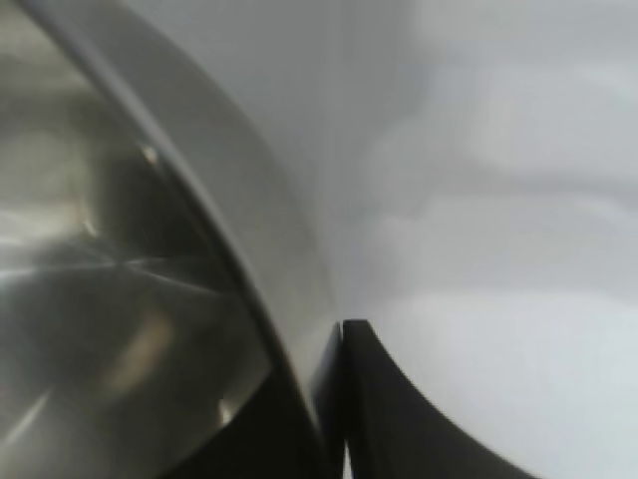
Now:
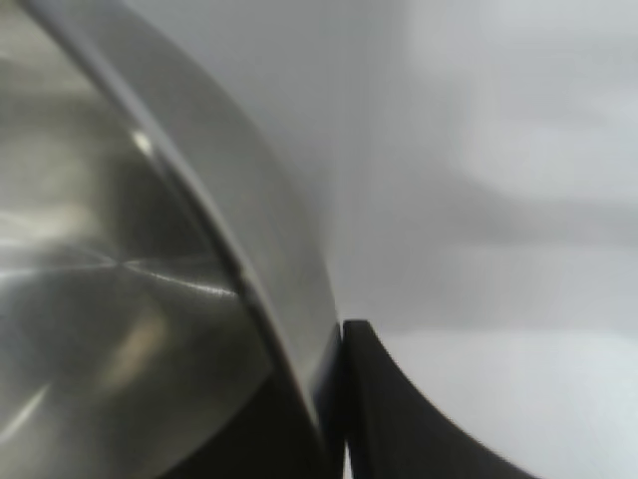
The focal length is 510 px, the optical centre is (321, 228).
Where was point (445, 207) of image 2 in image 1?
[312, 186]
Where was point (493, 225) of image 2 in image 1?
[350, 199]
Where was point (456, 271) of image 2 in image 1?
[325, 239]
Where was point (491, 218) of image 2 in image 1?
[348, 193]
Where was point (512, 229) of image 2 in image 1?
[364, 201]
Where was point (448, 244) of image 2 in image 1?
[317, 217]
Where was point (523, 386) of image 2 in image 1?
[383, 331]
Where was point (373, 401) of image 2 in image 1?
on the gripper
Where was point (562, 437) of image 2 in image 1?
[415, 372]
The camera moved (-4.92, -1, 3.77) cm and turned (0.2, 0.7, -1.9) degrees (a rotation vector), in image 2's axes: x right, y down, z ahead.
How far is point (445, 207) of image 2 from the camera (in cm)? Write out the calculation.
In image 1: (312, 186)
Lens distortion: small
With the camera's turn undone = (312, 186) rotated by (-0.2, -0.7, 1.9) degrees = (307, 187)
Shift in x = 307 - 445 = -138 px
Pixels from centre = 307 - 321 = -14 px
Depth = (focal length · move right - pixels from centre · move ahead) / shift = (510 · (-4.92) - (-14) · 3.77) / (-138) = (-2509.2 - (-52.78)) / (-138) = -2456.42 / (-138) = 17.8 cm
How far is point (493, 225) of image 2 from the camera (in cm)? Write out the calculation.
In image 1: (350, 199)
Lens distortion: small
With the camera's turn undone = (350, 199) rotated by (-0.2, -0.7, 1.9) degrees = (345, 202)
Shift in x = 345 - 493 = -148 px
Pixels from centre = 345 - 321 = 24 px
Depth = (focal length · move right - pixels from centre · move ahead) / shift = (510 · (-4.92) - 24 · 3.77) / (-148) = (-2509.2 - 90.48) / (-148) = -2599.68 / (-148) = 17.6 cm
